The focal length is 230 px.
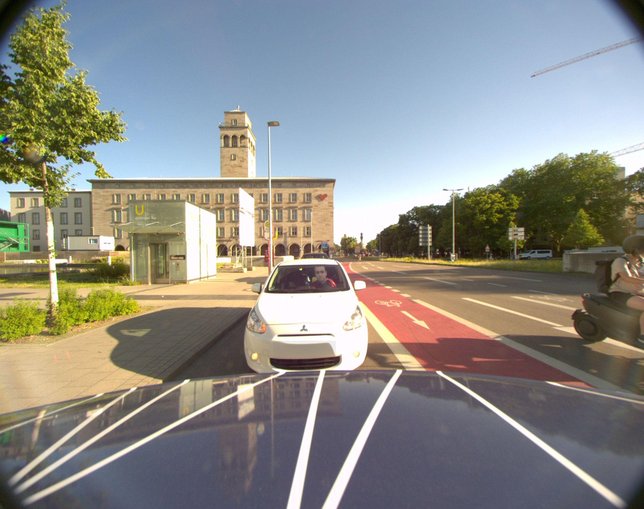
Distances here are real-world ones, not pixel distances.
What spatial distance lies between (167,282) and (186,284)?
1.32 metres

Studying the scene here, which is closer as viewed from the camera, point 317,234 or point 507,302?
point 507,302

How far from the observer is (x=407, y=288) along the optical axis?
1024cm

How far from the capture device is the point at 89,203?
5832 centimetres

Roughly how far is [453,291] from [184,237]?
12.7 m

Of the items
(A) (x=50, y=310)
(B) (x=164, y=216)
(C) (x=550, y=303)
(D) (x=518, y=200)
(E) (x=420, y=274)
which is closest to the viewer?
(A) (x=50, y=310)

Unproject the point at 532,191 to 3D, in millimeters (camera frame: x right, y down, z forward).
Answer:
(54149, -16958, 58625)

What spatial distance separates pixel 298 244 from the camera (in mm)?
61290

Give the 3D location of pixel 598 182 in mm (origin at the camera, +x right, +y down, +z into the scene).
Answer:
(62458, -16909, 51333)

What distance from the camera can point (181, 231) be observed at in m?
11.3

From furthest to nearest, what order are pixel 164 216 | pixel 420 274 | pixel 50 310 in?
pixel 420 274 → pixel 164 216 → pixel 50 310

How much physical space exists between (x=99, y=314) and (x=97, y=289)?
25.4 feet

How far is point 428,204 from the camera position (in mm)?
73393

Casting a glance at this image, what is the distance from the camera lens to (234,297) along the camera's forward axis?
27.7ft

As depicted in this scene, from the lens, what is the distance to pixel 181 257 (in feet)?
37.3

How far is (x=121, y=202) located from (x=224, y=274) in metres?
57.4

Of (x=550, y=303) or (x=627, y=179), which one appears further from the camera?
(x=627, y=179)

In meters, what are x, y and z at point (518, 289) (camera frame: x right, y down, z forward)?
(7.97, 1.31, 9.24)

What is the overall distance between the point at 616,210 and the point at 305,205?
69537 mm

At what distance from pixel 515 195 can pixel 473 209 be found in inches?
371

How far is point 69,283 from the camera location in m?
11.9

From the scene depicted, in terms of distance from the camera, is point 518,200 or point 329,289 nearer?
point 329,289

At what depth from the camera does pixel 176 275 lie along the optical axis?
11.3 m
